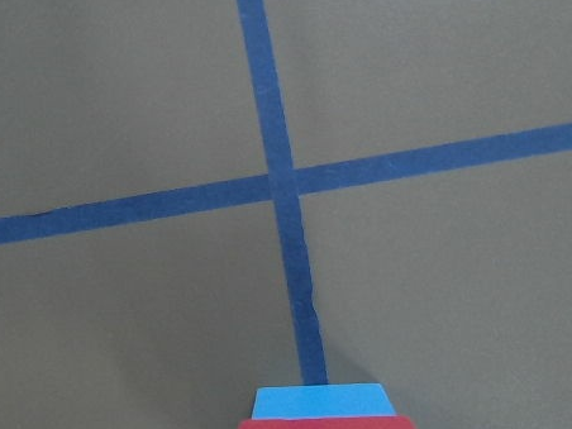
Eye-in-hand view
If I drew a straight line from the spot at pixel [152, 76] to the spot at pixel [225, 365], how long would it be? Use a full sentence. In the real scene, the spot at pixel [152, 76] and the spot at pixel [225, 365] are separated by 114 mm, point to point.
So how far away from us is the spot at pixel [347, 157] in this picture? Use a full sentence. In camera coordinates, the spot at pixel [347, 157] has a depth of 224 mm.
Quick one: depth of the spot at pixel [246, 286]? Use a full sentence. The estimated depth of the spot at pixel [246, 286] from the camera is 226 mm.
